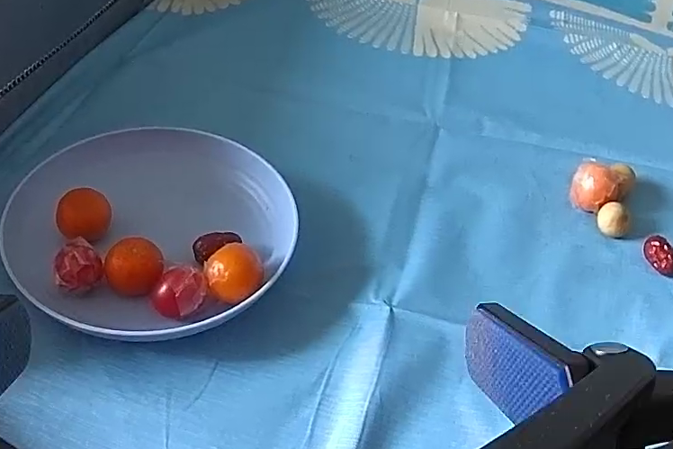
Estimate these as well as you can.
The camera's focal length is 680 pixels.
To grasp the orange fruit at (131, 260), the gripper must open about 0.037m.
The range from the camera to the pale blue plate is 0.485m.
The distance between the camera and the orange fruit at (131, 260) comes out to 0.402m.
